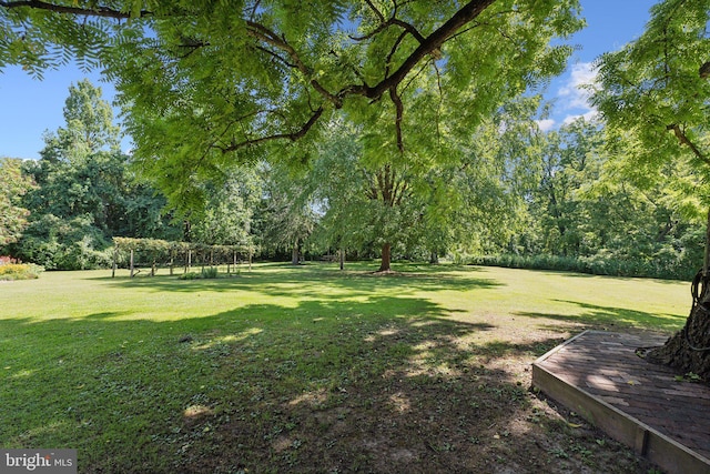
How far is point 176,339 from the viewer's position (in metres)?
5.30

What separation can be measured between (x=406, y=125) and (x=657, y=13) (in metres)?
3.44

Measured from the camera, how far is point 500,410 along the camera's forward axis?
3.06 metres

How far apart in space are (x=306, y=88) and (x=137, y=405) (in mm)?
3688

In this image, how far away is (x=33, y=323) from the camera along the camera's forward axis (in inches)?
250

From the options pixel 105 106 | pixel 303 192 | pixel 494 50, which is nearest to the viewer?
pixel 494 50

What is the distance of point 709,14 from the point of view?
402 centimetres

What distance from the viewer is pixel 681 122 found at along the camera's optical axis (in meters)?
4.73

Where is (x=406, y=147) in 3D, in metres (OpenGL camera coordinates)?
(0.84, 1.47, -5.13)

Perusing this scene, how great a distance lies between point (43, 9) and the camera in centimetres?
152

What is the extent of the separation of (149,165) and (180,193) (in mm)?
350

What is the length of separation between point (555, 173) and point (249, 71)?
44.2 m

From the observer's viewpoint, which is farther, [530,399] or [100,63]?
[530,399]

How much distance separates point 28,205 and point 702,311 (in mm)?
37076

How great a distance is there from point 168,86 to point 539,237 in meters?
42.8

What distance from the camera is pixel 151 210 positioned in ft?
94.5

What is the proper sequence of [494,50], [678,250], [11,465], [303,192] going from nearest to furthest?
[11,465] < [494,50] < [303,192] < [678,250]

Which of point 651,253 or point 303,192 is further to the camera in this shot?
point 651,253

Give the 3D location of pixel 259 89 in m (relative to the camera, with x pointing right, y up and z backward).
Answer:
(-0.94, 1.45, -3.09)

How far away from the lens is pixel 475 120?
4.69m

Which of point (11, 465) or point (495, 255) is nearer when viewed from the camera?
point (11, 465)

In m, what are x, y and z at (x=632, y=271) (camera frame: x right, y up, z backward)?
(21.95, -2.72, -24.81)

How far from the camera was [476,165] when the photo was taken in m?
15.9
